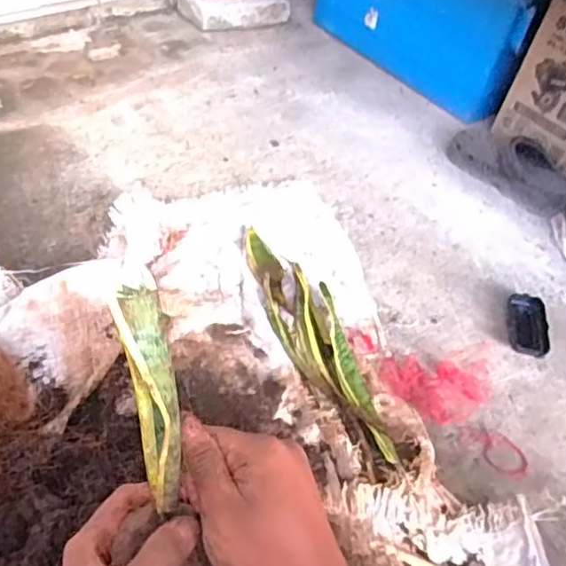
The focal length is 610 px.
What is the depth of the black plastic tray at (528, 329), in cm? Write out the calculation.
Edge pixels: (524, 293), (530, 355)
True size ≈ 9.4 cm
Size in pixels = √((530 − 524)² + (355 − 293)²) = 62 px
Depth = focal length × true size ÷ size in pixels = 610 × 9.4 ÷ 62 = 92.5 cm
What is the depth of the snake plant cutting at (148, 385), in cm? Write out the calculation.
Edge pixels: (123, 283), (173, 509)
True size ≈ 12.8 cm
Size in pixels = √((173 − 123)² + (509 − 283)²) = 231 px
Depth = focal length × true size ÷ size in pixels = 610 × 12.8 ÷ 231 = 33.8 cm
